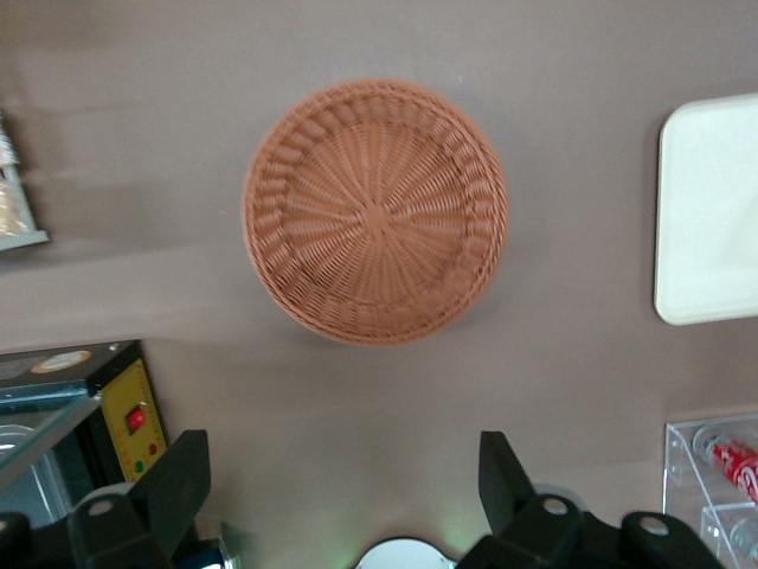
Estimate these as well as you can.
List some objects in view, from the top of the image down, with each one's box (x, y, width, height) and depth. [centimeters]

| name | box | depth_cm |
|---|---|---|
| round wicker basket | [243, 79, 265, 266] | 54.3 |
| white plastic tray | [655, 95, 103, 230] | 57.0 |
| black and yellow machine | [0, 340, 167, 186] | 45.9 |
| clear acrylic box | [663, 415, 95, 154] | 66.4 |
| red soda bottle | [693, 426, 65, 78] | 61.5 |

